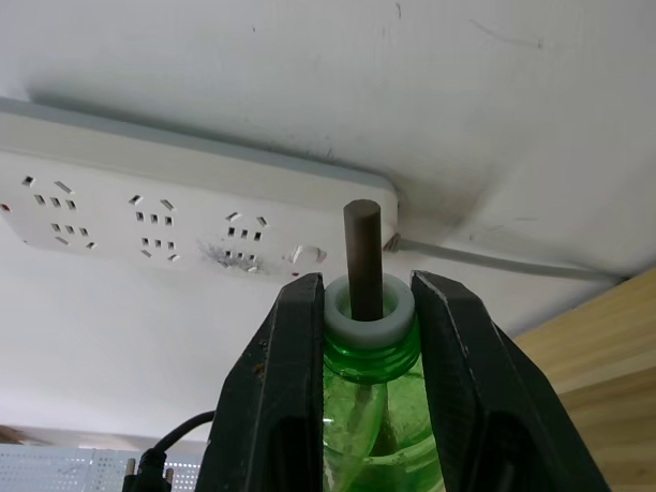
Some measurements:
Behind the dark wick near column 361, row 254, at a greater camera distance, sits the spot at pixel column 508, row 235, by sixteen centimetres.
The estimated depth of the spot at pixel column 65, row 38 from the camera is fifteen centimetres.
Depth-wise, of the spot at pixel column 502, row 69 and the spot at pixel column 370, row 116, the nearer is the spot at pixel column 502, row 69.
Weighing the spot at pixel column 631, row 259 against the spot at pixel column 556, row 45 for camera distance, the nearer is the spot at pixel column 556, row 45.
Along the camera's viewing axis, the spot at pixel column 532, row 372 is seven centimetres out.
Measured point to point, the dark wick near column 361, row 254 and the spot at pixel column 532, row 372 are four centimetres apart.
